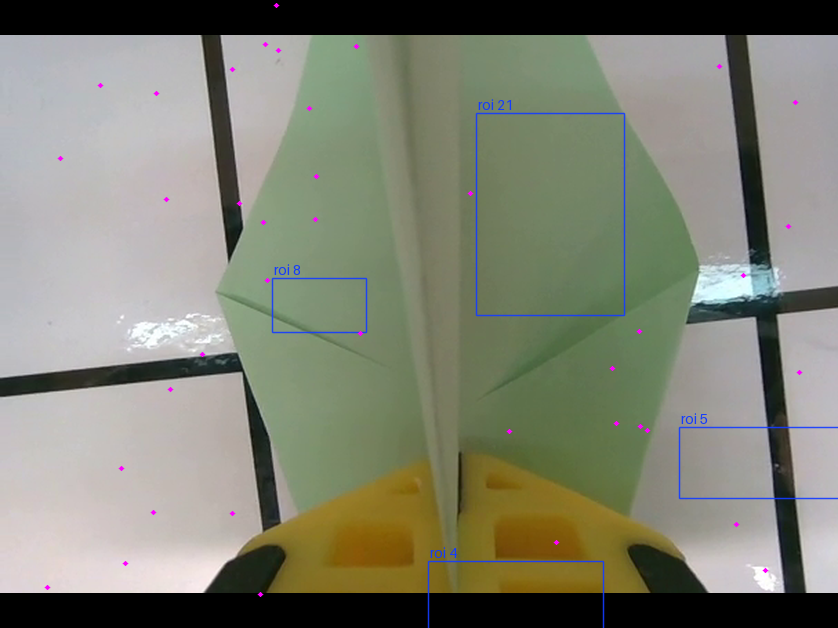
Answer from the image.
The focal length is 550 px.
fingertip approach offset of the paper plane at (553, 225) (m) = 0.026
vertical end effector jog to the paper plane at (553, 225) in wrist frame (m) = up 0.038
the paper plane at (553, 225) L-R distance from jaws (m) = right 0.018
